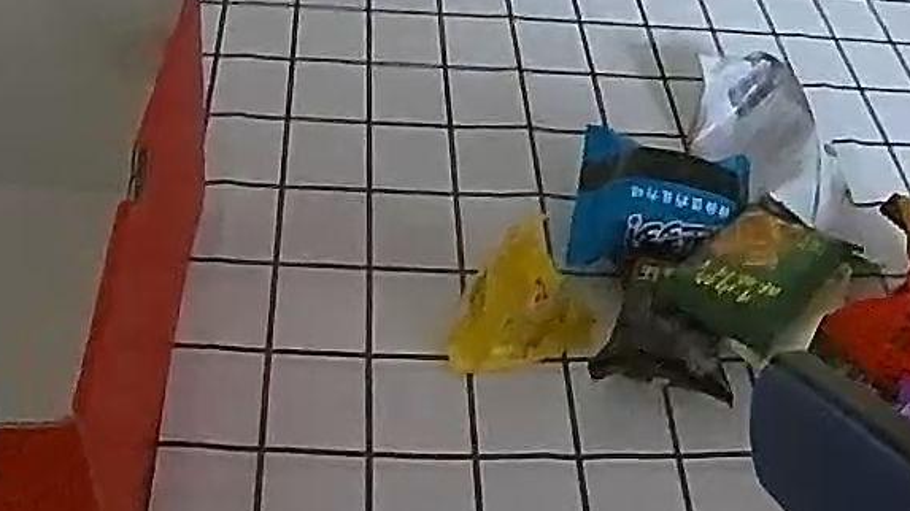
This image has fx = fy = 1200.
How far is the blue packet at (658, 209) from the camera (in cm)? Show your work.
Physical span ≈ 6.3 cm
Edges: (576, 195), (728, 221)
Span in pixels = √((728 - 576)² + (221 - 195)²) = 154 px
Depth = focal length · physical span / span in pixels = 1200 · 6.3 / 154 = 49.1 cm
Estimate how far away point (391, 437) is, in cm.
40.9
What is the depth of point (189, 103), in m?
0.447
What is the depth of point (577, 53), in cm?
60.7
